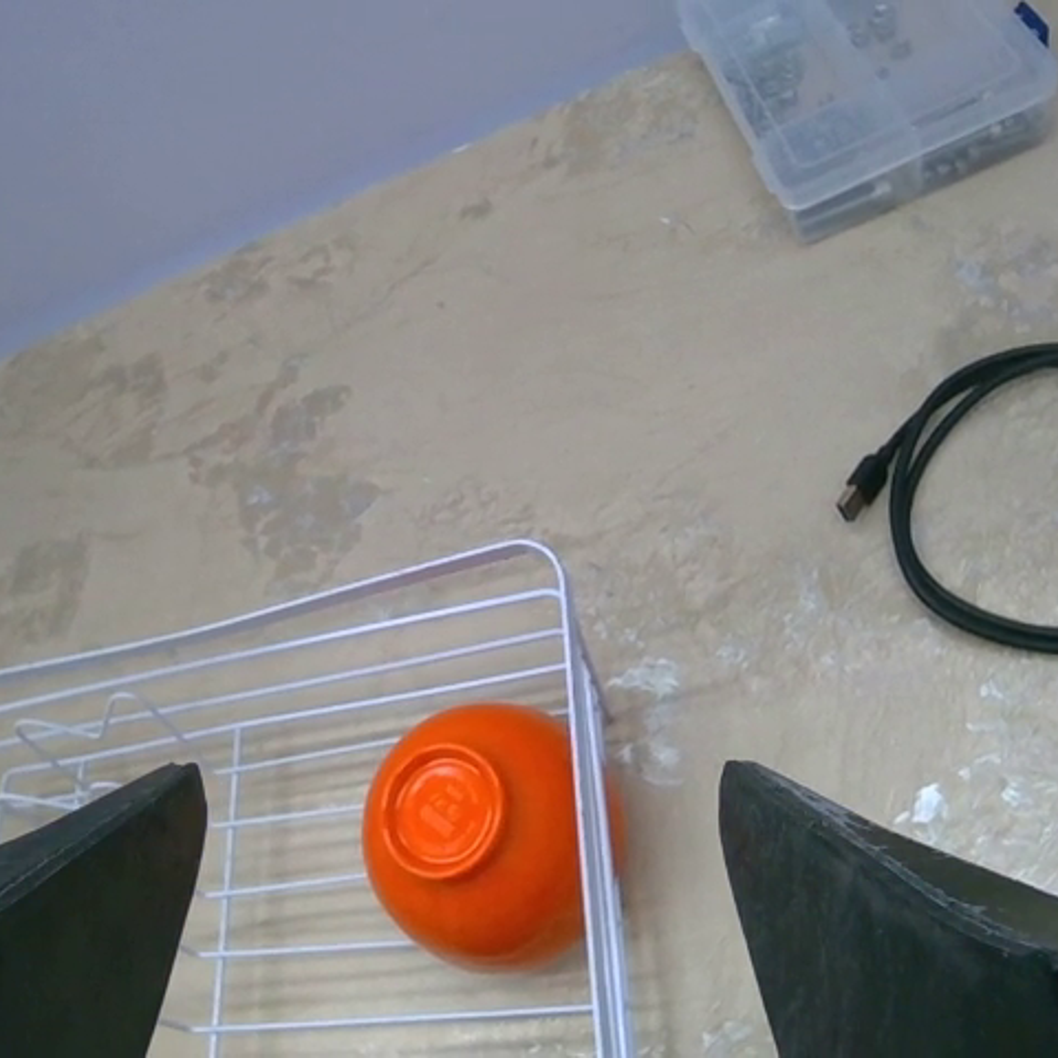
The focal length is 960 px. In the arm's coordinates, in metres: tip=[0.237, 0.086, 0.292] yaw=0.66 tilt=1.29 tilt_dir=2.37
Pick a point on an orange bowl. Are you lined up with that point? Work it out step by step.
Orange bowl: at (468, 821)
Where the gripper would land if lowered straight down: (779, 964)
Gap right in the picture ≈ -0.091 m
Gap up in the picture ≈ 0.048 m
Picture right, in the arm's axes = (cos(yaw), sin(yaw)) = (cos(0.66), sin(0.66)) = (0.790, 0.613)
Picture up, in the arm's axes = (-sin(yaw), cos(yaw)) = (-0.613, 0.790)
Move = gap right × picture right + gap up × picture up = -0.091 × (0.790, 0.613) + 0.048 × (-0.613, 0.790) = (-0.101, -0.018) m
Goal = tip + move = (0.237, 0.086) + (-0.101, -0.018) = (0.136, 0.068) m
Length of the move = √((-0.101)² + (-0.018)²) = 0.103 m
Lined up (within 0.02 m)? 0.103 ≥ 0.02, so no
